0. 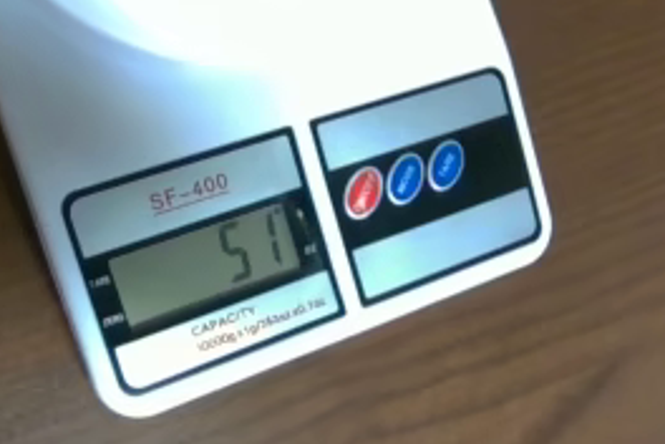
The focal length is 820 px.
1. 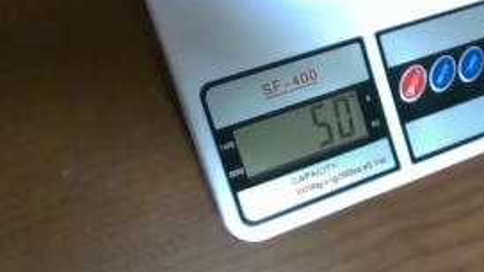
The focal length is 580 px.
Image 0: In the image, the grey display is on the left.
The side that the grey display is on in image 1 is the right.
